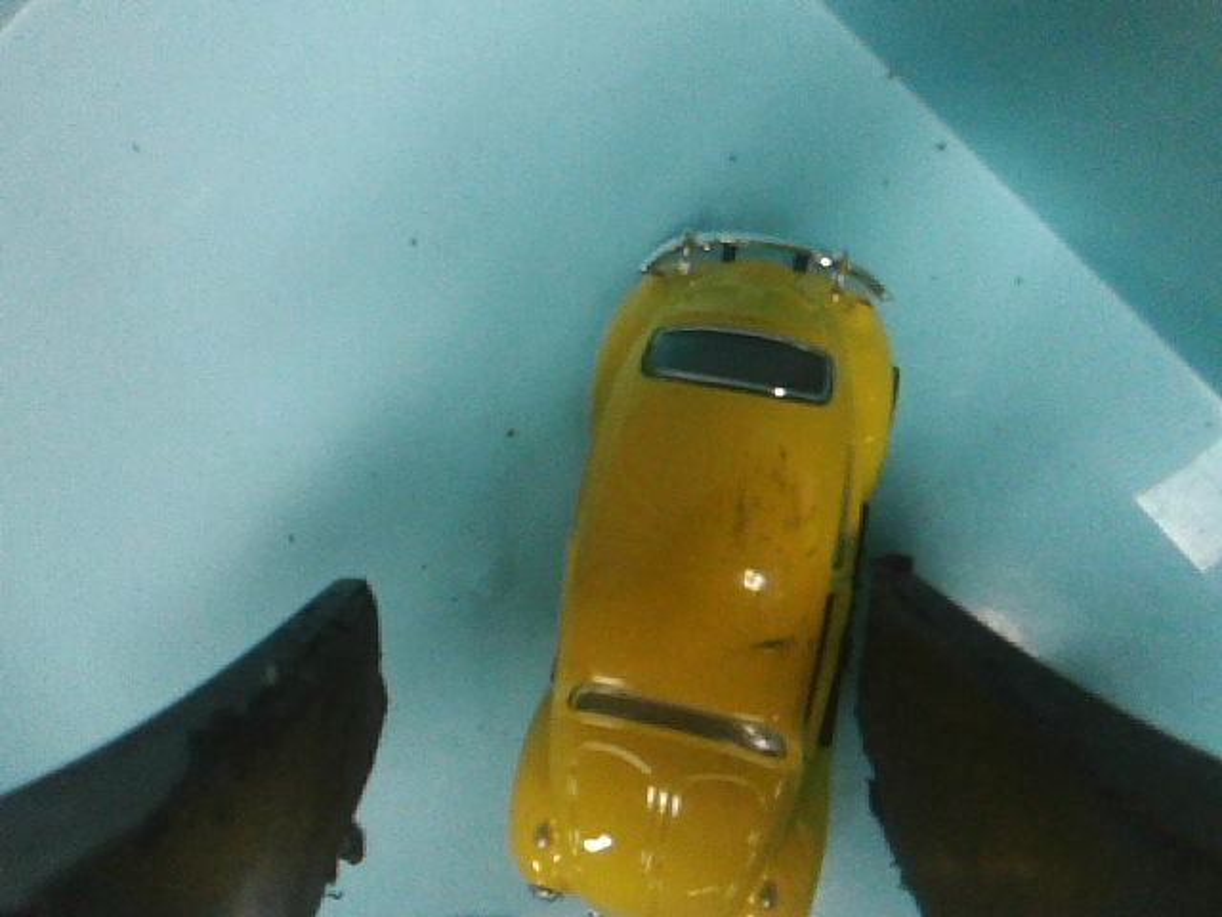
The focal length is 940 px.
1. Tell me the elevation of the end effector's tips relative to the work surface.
1.8 inches.
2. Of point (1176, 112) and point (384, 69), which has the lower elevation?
Point (384, 69).
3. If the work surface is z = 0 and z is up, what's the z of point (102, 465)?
0.0 inches.
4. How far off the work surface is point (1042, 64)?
0.9 inches.
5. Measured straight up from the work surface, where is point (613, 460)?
1.4 inches.
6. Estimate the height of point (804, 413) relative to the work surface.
1.4 inches.
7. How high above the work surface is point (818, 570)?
1.5 inches.
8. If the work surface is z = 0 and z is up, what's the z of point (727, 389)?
1.4 inches.
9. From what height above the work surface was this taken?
6.4 inches.
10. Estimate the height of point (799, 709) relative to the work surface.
1.5 inches.
